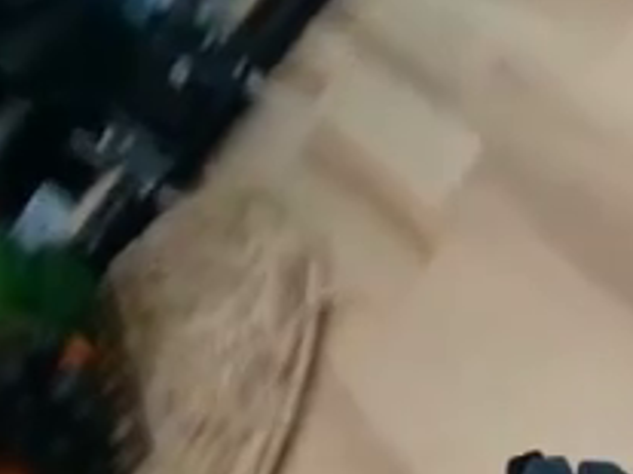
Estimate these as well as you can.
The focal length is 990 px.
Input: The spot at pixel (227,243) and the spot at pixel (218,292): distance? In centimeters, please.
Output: 4.1 cm.
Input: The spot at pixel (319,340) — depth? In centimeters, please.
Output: 51.1 cm.
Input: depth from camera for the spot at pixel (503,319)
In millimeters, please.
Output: 410 mm.
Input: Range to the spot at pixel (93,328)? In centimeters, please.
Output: 70.2 cm.
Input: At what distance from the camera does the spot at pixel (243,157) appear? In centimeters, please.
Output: 71.6 cm.
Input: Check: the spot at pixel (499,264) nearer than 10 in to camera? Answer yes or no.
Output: No.
